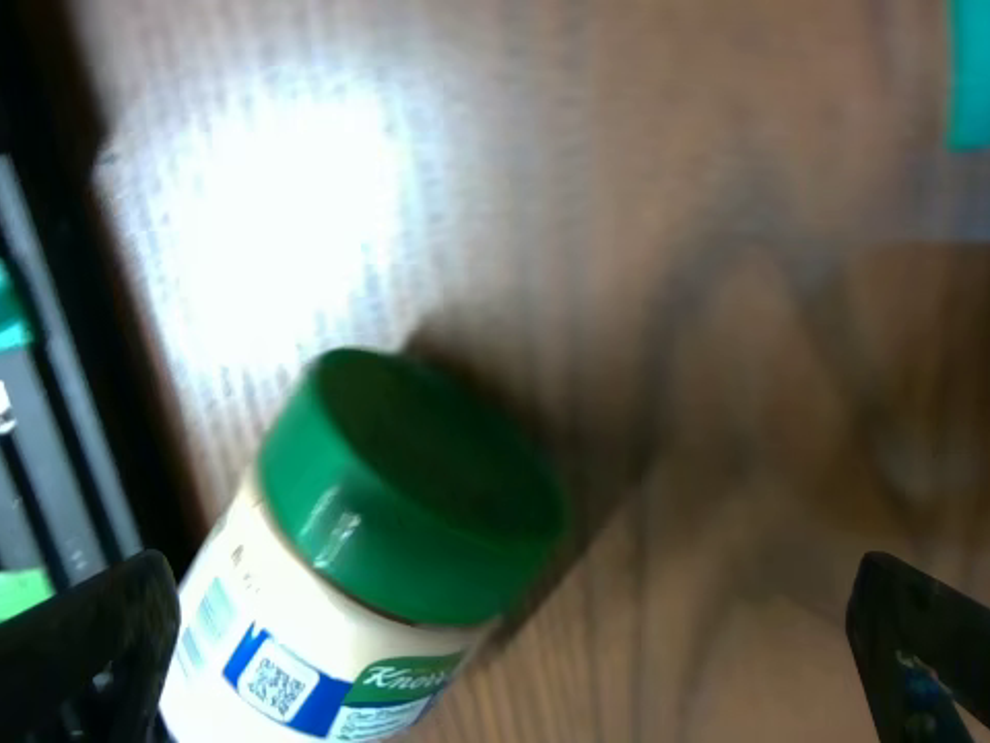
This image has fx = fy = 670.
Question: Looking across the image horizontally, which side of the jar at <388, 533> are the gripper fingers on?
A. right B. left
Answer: A. right

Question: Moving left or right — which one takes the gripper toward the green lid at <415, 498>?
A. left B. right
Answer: A. left

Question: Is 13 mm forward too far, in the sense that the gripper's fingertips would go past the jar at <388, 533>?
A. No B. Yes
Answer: A. No

